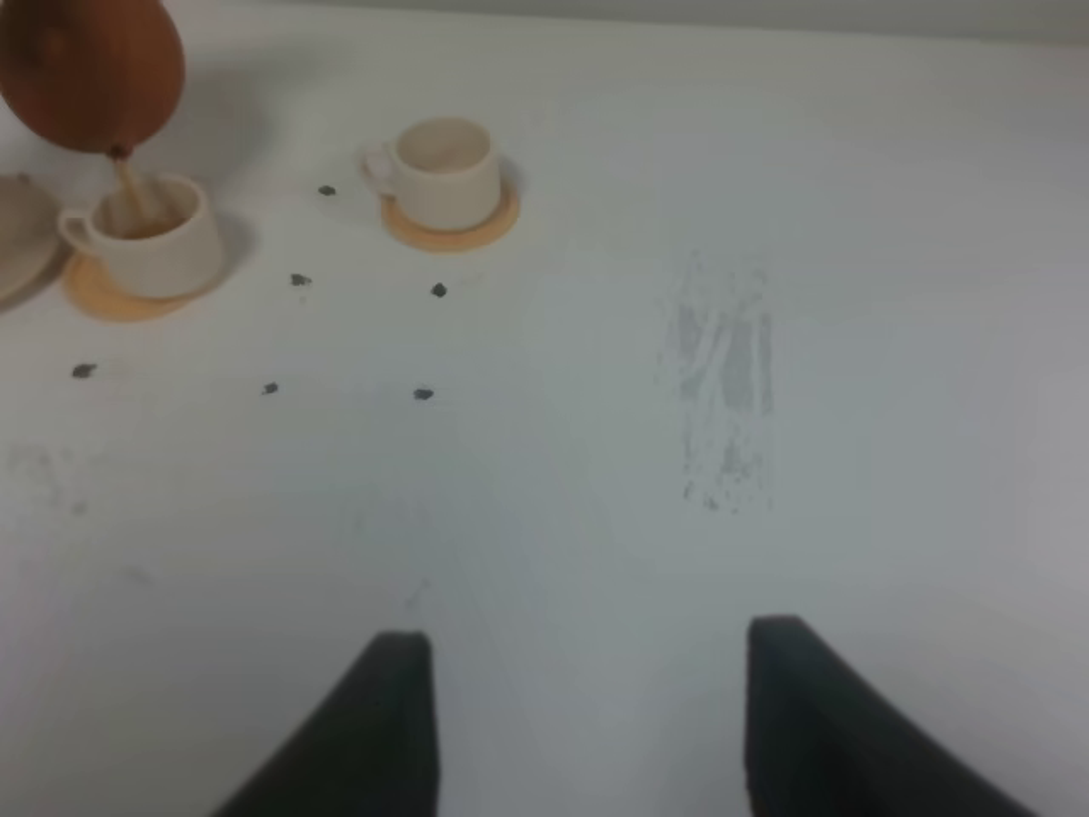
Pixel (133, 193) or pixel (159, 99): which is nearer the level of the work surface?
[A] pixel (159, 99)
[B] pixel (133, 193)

B

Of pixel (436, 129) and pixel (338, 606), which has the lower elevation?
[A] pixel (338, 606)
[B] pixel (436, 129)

A

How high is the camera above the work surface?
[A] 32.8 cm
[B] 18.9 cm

A

